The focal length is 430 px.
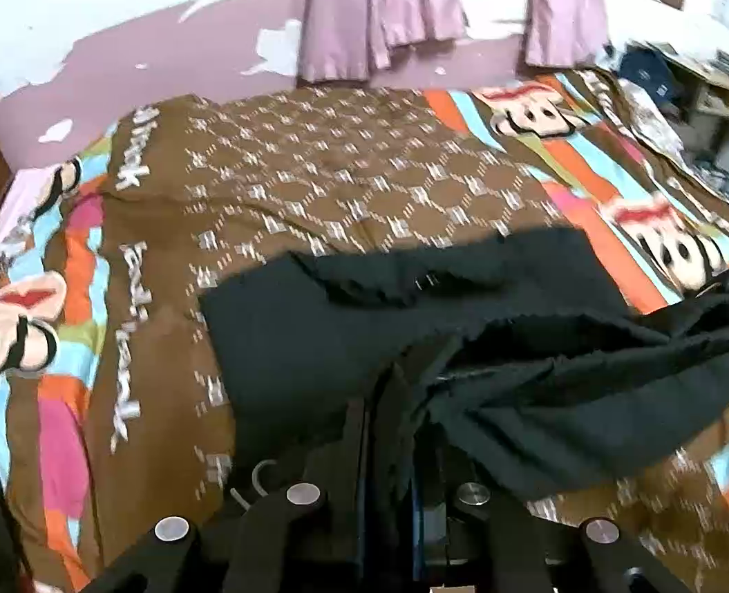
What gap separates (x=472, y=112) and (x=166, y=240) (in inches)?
32.22

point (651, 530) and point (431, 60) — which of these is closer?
point (651, 530)

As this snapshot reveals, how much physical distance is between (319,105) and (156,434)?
2.865 feet

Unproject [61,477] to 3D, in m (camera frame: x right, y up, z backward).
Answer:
(-0.366, -0.213, -0.376)

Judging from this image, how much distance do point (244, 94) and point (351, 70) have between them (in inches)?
12.43

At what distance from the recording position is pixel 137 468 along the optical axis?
1.265 ft

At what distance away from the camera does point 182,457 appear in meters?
0.383

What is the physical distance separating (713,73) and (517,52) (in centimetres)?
87.7

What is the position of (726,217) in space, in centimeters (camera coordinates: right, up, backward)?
(95.4, 21.5, -79.9)

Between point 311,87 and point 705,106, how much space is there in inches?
56.95

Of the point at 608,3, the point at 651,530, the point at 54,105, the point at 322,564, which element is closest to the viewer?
the point at 322,564

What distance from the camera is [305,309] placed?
440 mm

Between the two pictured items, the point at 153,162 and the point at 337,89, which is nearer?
the point at 153,162

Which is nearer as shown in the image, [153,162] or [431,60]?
[153,162]

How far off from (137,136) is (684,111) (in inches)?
68.76

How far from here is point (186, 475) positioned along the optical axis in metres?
0.368

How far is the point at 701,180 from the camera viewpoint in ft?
3.002

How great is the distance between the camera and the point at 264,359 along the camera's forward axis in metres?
0.417

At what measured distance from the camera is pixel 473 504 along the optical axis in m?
0.071

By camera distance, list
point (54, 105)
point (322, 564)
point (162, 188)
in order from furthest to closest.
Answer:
point (54, 105) → point (162, 188) → point (322, 564)

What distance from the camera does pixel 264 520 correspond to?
0.069 meters

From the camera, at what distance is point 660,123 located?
106.4 cm

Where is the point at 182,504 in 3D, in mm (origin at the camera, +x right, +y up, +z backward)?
(-181, -202, -350)
